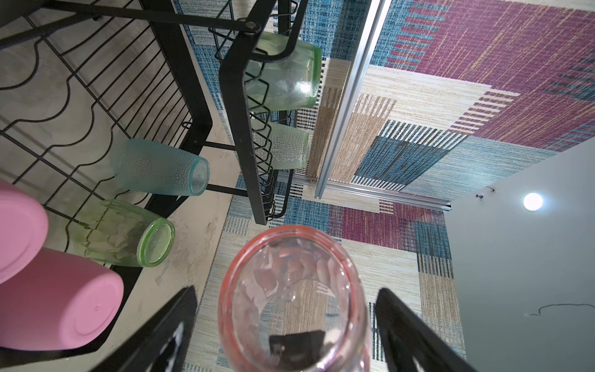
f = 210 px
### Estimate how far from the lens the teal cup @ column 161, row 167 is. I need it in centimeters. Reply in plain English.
It's about 30.0 cm away.

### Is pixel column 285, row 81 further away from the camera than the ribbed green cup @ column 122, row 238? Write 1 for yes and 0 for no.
0

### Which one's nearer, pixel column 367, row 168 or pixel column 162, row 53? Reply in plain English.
Pixel column 162, row 53, I think.

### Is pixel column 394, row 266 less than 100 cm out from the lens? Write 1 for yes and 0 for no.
1

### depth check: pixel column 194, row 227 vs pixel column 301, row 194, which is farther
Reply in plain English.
That's pixel column 301, row 194.

